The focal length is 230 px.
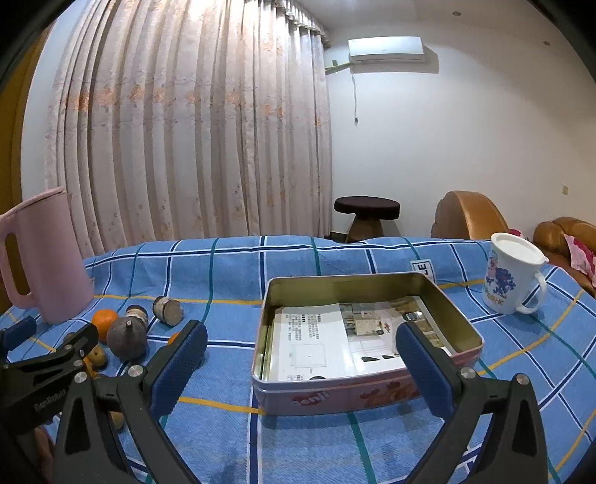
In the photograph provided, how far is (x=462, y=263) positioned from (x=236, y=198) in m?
1.242

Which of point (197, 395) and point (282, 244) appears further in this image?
point (282, 244)

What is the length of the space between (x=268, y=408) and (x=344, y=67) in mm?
2867

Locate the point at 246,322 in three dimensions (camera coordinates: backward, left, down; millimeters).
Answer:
(-265, 66, 81)

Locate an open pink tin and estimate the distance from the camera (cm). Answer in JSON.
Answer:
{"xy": [462, 328], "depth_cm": 17.9}

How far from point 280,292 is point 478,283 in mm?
318

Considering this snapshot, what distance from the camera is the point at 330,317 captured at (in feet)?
0.879

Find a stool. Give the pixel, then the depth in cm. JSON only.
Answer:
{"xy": [367, 213], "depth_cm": 187.8}

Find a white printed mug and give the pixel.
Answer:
[510, 273]

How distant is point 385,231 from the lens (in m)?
2.397

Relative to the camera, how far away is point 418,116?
1781 millimetres

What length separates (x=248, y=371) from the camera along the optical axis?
19.7 cm

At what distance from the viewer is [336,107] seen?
2.124 metres

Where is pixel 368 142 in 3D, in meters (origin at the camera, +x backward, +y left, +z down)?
(-2.152, -0.723, -1.212)

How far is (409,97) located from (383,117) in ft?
1.261

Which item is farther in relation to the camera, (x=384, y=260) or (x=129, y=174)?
(x=129, y=174)

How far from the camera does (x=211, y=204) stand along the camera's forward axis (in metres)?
1.221

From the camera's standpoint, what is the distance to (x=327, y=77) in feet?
6.564

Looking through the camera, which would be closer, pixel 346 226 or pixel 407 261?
pixel 407 261

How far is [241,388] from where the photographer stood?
176 millimetres
